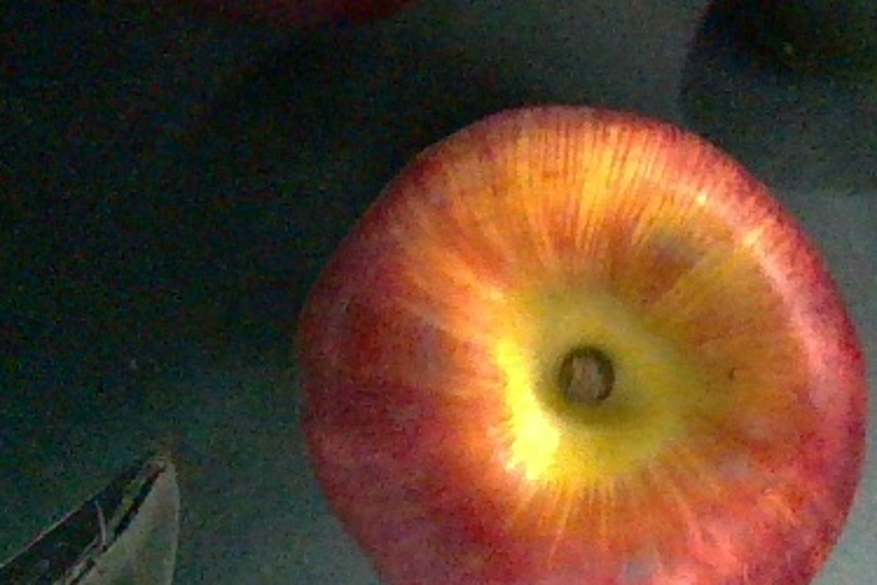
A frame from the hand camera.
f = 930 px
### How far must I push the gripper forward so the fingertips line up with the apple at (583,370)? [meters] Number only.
0.015

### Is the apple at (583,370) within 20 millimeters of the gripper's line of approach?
yes

